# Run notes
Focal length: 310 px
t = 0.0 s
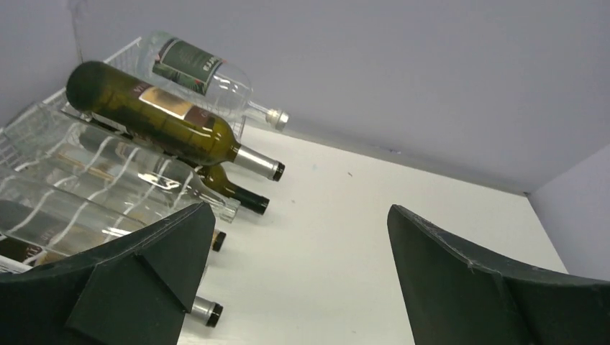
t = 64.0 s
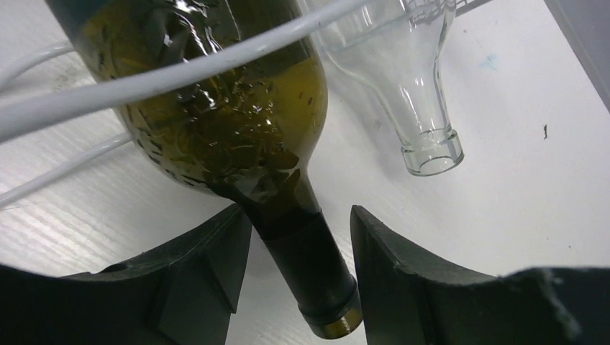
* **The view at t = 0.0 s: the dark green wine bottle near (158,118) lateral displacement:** 19 cm left
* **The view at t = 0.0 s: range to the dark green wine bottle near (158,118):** 40 cm
